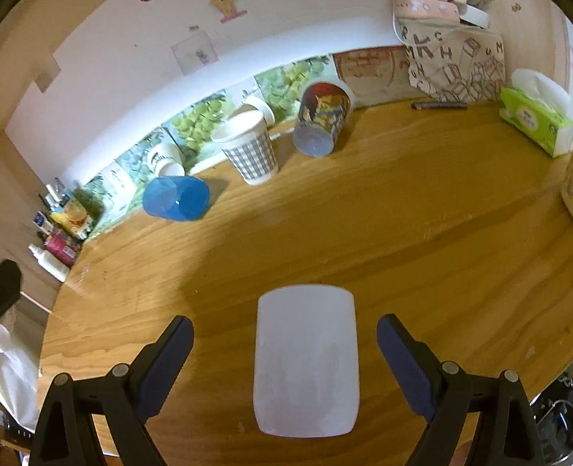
Tell me how far into the scene the spot at 185,298 sits, measured from the camera.
Answer:
0.238 meters.
Find the depth of the spot at 280,184.
Answer:
0.304 meters.
For this image, is the camera closer to the spot at 424,215 or not, when compared with the translucent white cup at 306,366?
Answer:
No.
